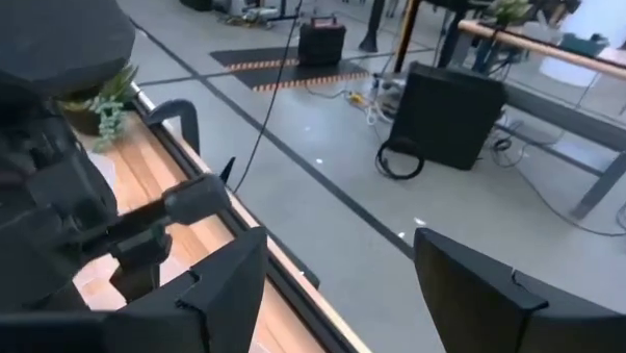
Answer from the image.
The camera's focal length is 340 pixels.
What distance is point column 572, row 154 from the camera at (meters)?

The camera is 2.692 m from point column 572, row 154.

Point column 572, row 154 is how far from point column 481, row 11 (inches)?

Around 55.3 in, point to point.

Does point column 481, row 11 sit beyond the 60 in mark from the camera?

yes

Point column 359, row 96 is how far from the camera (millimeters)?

3031 mm or so.

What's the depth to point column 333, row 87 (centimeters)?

Maybe 317.5 cm.

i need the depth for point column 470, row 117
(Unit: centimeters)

209.6 cm, roughly.

